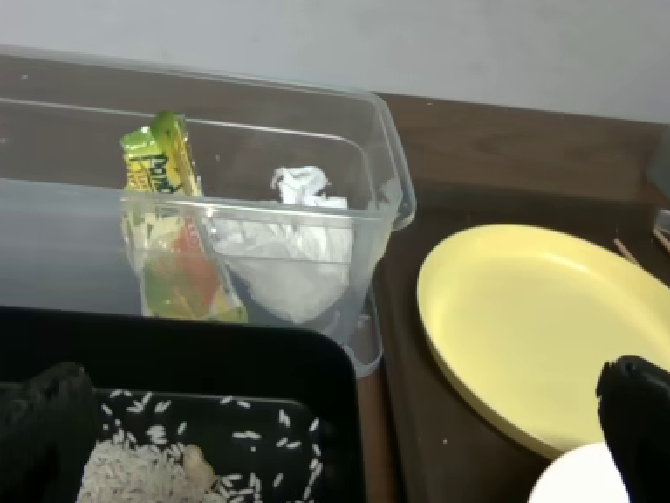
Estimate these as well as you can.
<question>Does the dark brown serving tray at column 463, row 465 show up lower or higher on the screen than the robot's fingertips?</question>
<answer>Lower.</answer>
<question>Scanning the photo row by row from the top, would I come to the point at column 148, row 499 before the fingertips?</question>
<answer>No.</answer>
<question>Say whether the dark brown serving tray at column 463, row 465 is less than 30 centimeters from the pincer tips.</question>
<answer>Yes.</answer>
